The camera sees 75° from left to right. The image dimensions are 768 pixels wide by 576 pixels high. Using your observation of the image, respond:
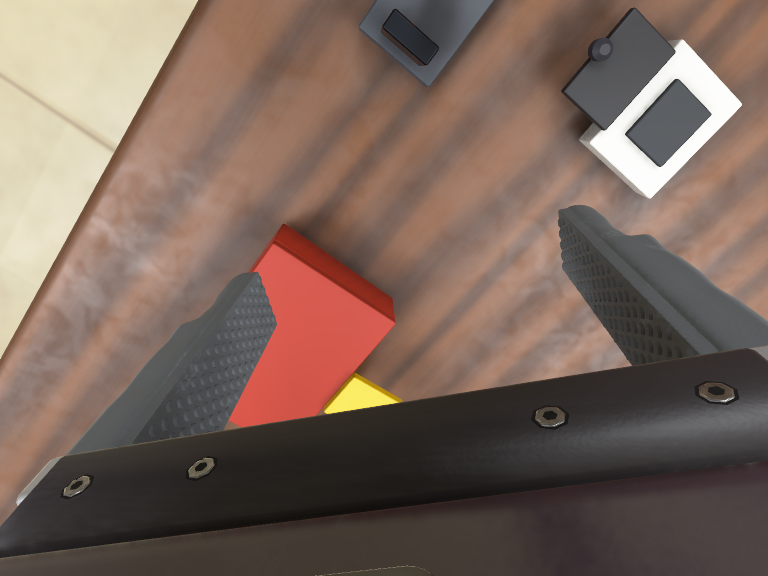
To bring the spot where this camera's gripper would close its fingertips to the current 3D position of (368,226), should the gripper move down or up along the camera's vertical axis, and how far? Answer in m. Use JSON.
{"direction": "up", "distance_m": 0.051}

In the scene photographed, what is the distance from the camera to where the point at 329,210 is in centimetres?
45.8

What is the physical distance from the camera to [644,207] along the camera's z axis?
467 mm

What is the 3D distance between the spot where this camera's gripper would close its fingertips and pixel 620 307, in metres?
0.080

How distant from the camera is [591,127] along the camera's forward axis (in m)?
0.430

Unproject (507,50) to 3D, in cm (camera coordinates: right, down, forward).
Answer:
(10.2, -19.6, 40.9)

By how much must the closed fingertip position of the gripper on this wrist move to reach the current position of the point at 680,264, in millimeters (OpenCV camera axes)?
(60, 1, -69)

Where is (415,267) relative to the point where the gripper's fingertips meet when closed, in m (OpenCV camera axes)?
(0.022, -0.014, 0.298)

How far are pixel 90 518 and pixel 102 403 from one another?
54.2cm

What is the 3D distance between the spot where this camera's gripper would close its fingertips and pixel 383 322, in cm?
26.2

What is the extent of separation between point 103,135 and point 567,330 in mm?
1159

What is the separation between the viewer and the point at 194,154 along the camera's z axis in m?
0.434

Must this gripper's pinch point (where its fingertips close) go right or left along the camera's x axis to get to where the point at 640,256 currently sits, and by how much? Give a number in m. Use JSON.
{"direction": "right", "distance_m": 0.055}

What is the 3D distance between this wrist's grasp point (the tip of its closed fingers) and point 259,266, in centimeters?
25.5

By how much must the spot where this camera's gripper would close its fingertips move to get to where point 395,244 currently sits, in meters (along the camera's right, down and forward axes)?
(0.002, -0.035, 0.288)

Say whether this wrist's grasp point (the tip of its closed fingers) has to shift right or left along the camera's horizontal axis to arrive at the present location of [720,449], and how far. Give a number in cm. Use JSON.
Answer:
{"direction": "right", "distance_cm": 2.8}

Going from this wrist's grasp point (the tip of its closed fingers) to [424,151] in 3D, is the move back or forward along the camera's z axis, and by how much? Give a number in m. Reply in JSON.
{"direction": "forward", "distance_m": 0.254}

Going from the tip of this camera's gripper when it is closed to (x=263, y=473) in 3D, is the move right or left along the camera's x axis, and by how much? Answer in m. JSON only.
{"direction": "left", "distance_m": 0.026}

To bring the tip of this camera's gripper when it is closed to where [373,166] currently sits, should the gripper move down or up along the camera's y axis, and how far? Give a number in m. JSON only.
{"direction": "up", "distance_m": 0.102}

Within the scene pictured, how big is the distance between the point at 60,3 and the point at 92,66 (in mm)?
130
